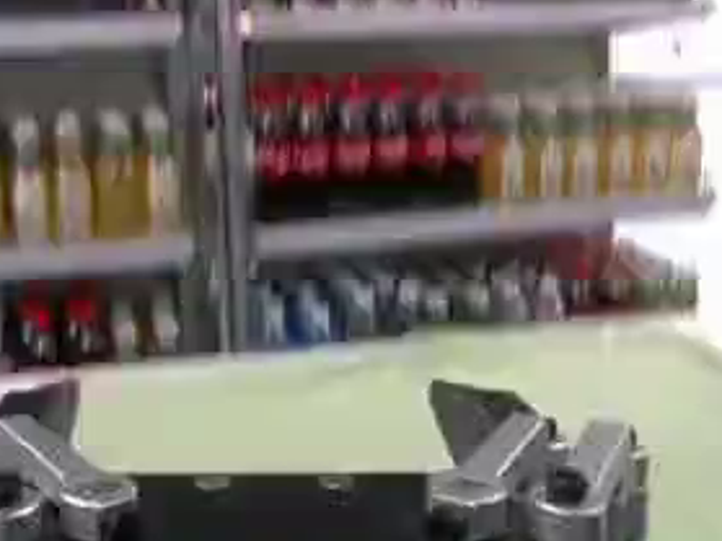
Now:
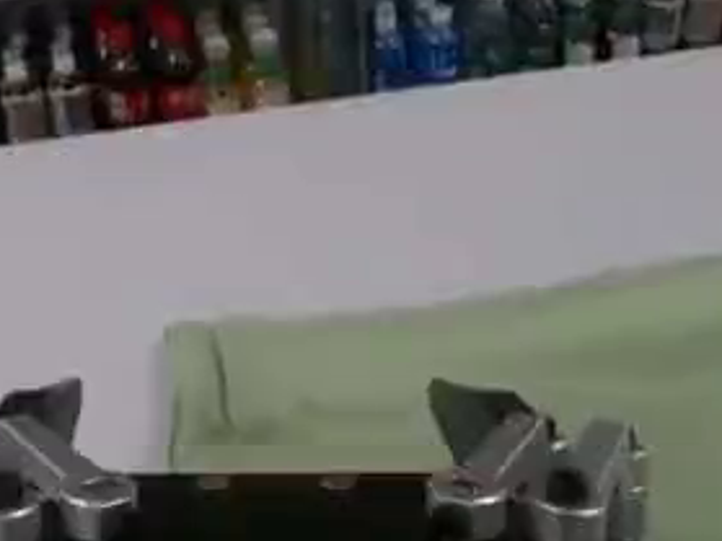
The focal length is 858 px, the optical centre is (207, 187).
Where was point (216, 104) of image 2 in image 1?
hidden
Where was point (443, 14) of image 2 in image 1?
[322, 314]
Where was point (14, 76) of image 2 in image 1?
out of view
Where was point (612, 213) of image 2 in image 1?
[317, 442]
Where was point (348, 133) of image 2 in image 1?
[160, 386]
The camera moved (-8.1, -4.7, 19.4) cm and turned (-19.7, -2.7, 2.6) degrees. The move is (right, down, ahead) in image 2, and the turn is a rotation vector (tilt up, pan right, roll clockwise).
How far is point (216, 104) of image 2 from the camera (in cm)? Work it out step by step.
Match in image 1: hidden, so can't triangulate
Depth by eye ≈ 126.5 cm
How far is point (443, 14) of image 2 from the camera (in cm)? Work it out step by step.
Match in image 1: (322, 314)
Lens distortion: small
With the camera's turn undone = (322, 314) rotated by (19.7, 2.7, -2.6) degrees = (364, 9)
Parallax in x = 364 − 443 = -79 px
Pixels from centre = 364 − 207 = 157 px
Depth = (focal length × move right − pixels from centre × move ahead) ÷ parallax = (858 × (-8.1) − 157 × 19.4) ÷ (-79) = (-6949.8 − 3045.8) ÷ (-79) = -9995.6 ÷ (-79) = 126.5 cm
